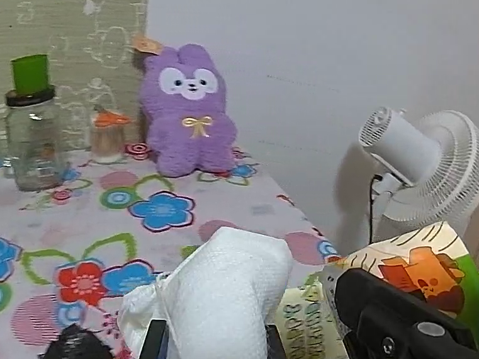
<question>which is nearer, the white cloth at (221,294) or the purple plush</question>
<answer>white cloth</answer>
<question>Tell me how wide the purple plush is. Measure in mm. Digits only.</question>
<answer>116</answer>
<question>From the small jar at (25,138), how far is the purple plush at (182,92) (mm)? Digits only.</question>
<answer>235</answer>
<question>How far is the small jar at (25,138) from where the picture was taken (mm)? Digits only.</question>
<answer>467</answer>
